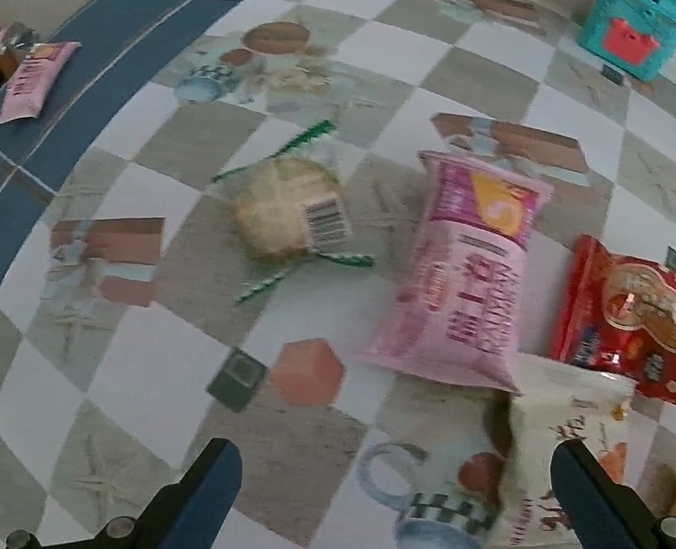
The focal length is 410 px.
Q: Estimate how far from the lens the surface at (610, 311) is.
(A) 9.2 cm (B) 14.5 cm
A: (B) 14.5 cm
Q: Estimate how far from the lens the surface at (631, 422) is.
(A) 8.6 cm (B) 14.6 cm
A: (B) 14.6 cm
Q: Estimate how far from the lens the surface at (456, 427) is.
(A) 22.7 cm (B) 33.4 cm (C) 15.5 cm (D) 49.0 cm
A: (C) 15.5 cm
Q: Estimate how far from the lens the surface at (494, 330) is.
(A) 28.7 cm (B) 3.2 cm (C) 6.7 cm (D) 13.8 cm
A: (D) 13.8 cm
Q: Estimate how far from the lens the surface at (522, 533) is.
(A) 4.0 cm (B) 12.0 cm (C) 6.9 cm
A: (B) 12.0 cm
